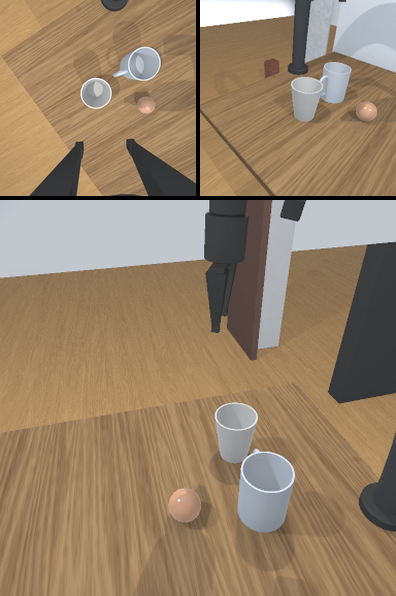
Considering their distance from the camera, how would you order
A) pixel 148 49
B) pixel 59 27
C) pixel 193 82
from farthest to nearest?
pixel 193 82 > pixel 59 27 > pixel 148 49

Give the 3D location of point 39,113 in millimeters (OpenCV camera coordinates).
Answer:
(-582, 155, 1275)

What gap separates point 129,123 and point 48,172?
4.399ft

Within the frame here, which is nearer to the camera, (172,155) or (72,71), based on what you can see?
(72,71)

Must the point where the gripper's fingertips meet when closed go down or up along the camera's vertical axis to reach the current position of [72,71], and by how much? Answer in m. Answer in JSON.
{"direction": "up", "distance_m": 0.150}

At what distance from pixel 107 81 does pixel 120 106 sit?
3.93 inches

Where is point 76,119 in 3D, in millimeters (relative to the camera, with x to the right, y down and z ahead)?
(-80, 77, 470)

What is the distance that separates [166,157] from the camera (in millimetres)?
512

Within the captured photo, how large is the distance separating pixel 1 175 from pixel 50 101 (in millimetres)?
1521

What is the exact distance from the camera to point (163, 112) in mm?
476

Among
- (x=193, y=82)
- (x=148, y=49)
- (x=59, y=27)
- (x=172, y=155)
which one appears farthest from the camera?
(x=172, y=155)

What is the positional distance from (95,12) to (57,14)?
2.989 feet

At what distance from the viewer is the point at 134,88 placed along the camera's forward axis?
456mm

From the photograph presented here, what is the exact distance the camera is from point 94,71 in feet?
1.443

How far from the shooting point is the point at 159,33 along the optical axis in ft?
1.391

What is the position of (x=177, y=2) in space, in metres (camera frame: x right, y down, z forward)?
(0.252, -0.304, 0.409)

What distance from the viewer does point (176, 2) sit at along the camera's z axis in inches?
16.10

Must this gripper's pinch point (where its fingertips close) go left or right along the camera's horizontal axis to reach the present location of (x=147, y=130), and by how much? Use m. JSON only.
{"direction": "right", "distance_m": 0.179}

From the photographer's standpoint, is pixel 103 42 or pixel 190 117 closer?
pixel 103 42

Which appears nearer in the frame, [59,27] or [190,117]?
[59,27]

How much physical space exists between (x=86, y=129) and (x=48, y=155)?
1121 mm

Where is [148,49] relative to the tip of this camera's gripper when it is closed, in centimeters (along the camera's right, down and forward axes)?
(12.2, -18.6, 17.2)

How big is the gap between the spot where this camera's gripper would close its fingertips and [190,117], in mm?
466

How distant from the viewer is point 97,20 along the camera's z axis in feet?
1.348

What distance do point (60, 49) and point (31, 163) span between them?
1410mm

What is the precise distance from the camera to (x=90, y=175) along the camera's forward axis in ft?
1.692

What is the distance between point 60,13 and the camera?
1.116 m
